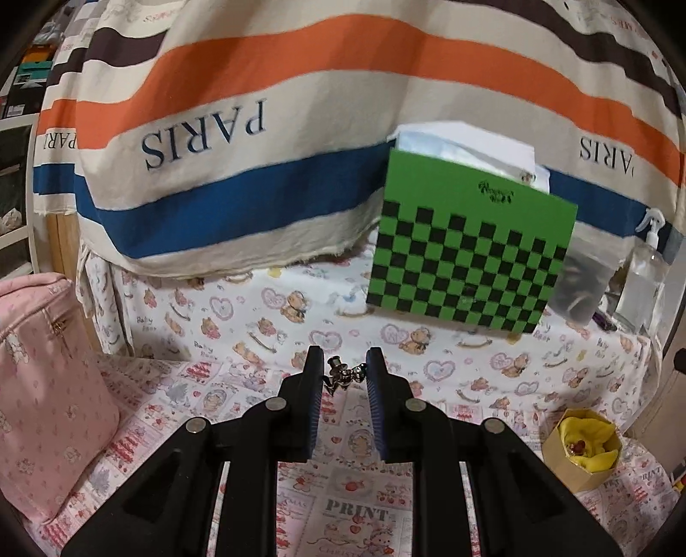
Q1. Determine the additional camera distance of point column 132, row 335 over point column 564, row 262. Answer in millimeters. A rough figure will do.
A1. approximately 82 mm

Q2. Does point column 157, row 422 appear closer to the camera than point column 177, row 478 in this picture? (Y/N)
A2. N

Q3. what is distance of point column 254, row 344 to the camera
Answer in millimeters. A rough figure will do.
A3. approximately 312 mm

Q4. Estimate the camera's range to point column 536, row 117. Answer in millimeters. A rough figure will do.
A4. approximately 204 mm

Q5. Checking: how far is point column 186, row 257 from my camera right now? Answer in millimeters. A rough figure will do.
A5. approximately 243 mm

